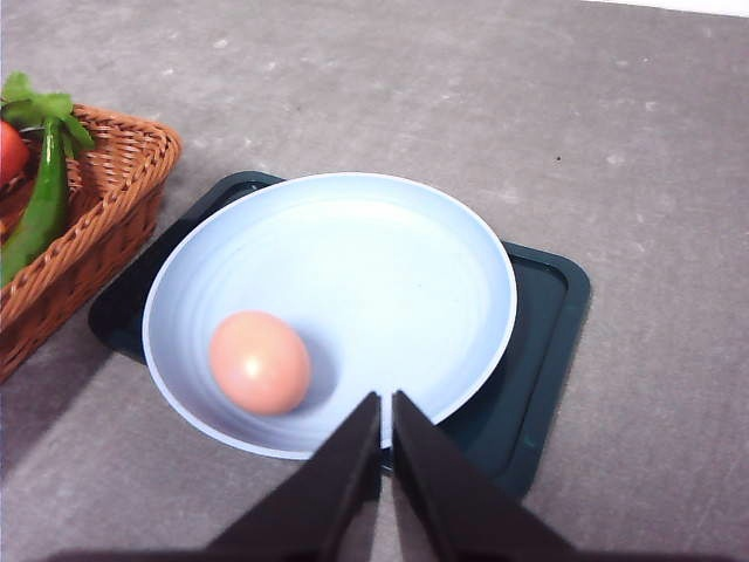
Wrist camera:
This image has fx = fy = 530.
1. Pick the farther one: the reddish-brown egg located at (260, 362) or the dark wicker basket located at (107, 224). Tell me briefly.
It's the dark wicker basket.
2. Estimate the reddish-brown egg located at (260, 362)'s real width, not how big it looks in the image. Tell me briefly.
Probably around 0.055 m.
3. Please report the distance between the lens and the green pod located at (41, 205). Tell me briefly.
0.329 m, roughly.
4. So how far is the flat black tray located at (544, 353) from the reddish-brown egg located at (260, 362)? Tell me briefly.
About 0.148 m.
